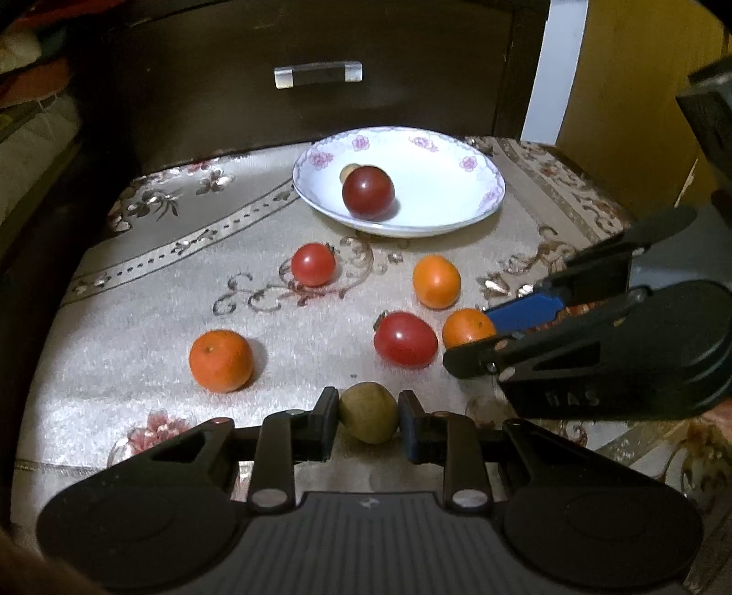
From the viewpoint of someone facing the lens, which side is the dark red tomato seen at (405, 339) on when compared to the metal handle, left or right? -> left
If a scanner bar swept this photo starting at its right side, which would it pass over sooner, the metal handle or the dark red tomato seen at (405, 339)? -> the dark red tomato
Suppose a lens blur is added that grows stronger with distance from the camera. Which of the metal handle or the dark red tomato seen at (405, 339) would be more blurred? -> the metal handle
